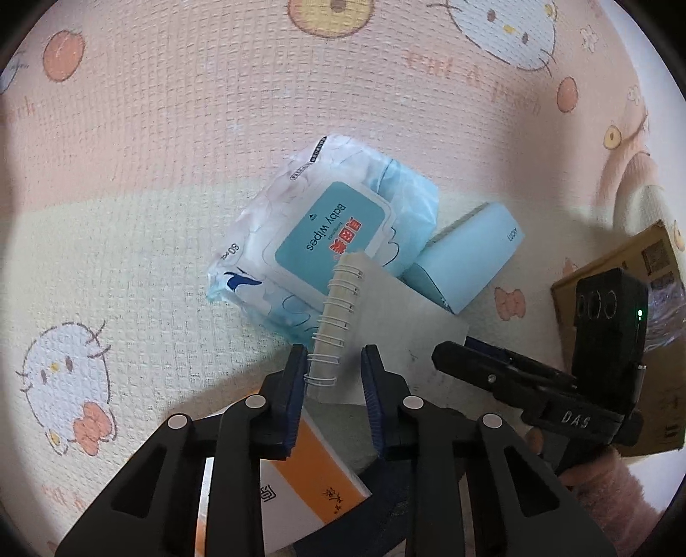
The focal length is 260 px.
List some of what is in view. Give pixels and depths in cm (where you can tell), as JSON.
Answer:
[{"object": "cardboard box", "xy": [623, 262]}, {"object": "baby wipes pack", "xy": [330, 240], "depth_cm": 15.7}, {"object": "light blue case", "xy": [467, 257], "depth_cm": 20.4}, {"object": "pink cartoon mat", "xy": [214, 128], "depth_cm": 17.1}, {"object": "white spiral notebook", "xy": [398, 325], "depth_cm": 14.6}]

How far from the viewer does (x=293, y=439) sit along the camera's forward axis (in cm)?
7.2

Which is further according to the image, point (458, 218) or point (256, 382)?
point (458, 218)

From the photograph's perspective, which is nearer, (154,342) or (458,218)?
(154,342)

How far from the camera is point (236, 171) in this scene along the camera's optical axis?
0.192 meters

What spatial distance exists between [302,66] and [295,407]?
233mm

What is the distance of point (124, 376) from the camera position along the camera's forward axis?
5.03 inches

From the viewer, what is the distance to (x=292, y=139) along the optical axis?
0.636 ft

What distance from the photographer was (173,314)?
0.152 metres

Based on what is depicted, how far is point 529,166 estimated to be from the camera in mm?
259

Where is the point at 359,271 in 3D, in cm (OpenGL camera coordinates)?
(1.0, 0.7, -13.1)

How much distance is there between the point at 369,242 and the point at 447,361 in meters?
0.088

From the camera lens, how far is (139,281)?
0.494 feet

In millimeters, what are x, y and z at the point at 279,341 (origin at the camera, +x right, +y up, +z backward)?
(-40, -37, -168)

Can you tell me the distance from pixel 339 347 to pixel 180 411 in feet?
0.382

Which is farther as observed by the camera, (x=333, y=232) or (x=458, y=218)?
(x=458, y=218)

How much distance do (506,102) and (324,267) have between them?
28.0 centimetres

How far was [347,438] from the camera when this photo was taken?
0.517ft
